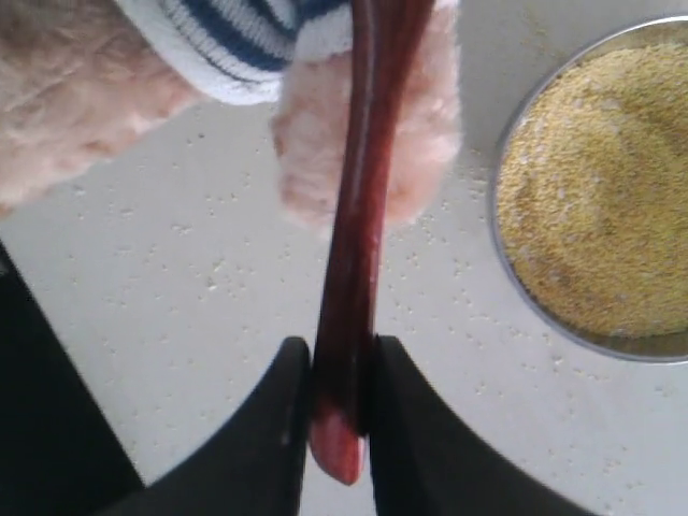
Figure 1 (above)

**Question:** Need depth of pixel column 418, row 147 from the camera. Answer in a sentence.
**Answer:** In this image, the depth of pixel column 418, row 147 is roughly 5.0 in.

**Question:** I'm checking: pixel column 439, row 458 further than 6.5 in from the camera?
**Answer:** no

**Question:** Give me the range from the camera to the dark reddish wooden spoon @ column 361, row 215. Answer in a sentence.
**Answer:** Measured from the camera, the dark reddish wooden spoon @ column 361, row 215 is 4.1 in away.

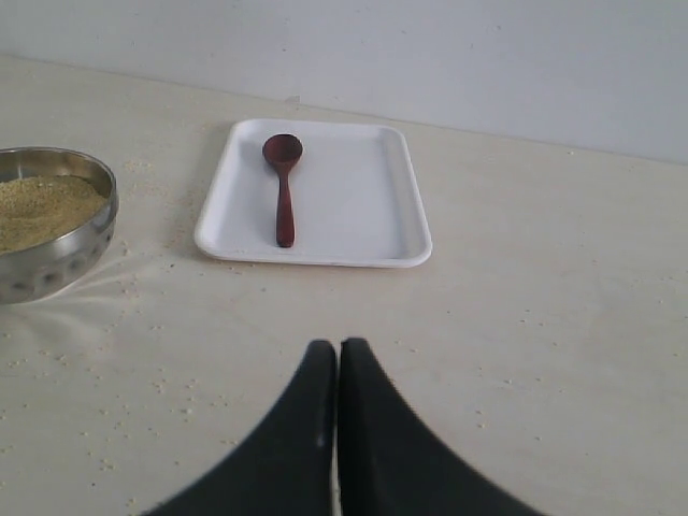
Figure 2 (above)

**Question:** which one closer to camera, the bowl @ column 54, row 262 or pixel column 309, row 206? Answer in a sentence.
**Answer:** Between the bowl @ column 54, row 262 and pixel column 309, row 206, the lens is nearest to the bowl @ column 54, row 262.

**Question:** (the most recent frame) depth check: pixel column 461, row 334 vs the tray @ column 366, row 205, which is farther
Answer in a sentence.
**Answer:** Between pixel column 461, row 334 and the tray @ column 366, row 205, the greater distance from the camera belongs to the tray @ column 366, row 205.

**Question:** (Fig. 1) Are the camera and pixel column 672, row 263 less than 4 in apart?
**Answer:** no

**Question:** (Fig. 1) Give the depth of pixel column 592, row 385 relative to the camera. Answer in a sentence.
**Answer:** Relative to the camera, pixel column 592, row 385 sits at a depth of 11.5 in.

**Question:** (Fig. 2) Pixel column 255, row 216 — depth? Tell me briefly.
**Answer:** The depth of pixel column 255, row 216 is 18.5 in.

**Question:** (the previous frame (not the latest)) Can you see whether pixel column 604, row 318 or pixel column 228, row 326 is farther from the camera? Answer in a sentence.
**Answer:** In terms of distance to the camera, between pixel column 604, row 318 and pixel column 228, row 326 the larger belongs to pixel column 228, row 326.

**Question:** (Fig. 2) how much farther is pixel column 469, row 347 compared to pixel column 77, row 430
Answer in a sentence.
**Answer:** With pixel column 77, row 430 set to zero depth, pixel column 469, row 347 sits at 2.7 in.

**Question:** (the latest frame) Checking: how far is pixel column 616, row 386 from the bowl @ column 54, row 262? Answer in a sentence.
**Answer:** The actual distance between pixel column 616, row 386 and the bowl @ column 54, row 262 is close to 14.3 in.

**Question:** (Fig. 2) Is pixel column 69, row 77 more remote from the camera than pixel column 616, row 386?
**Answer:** yes

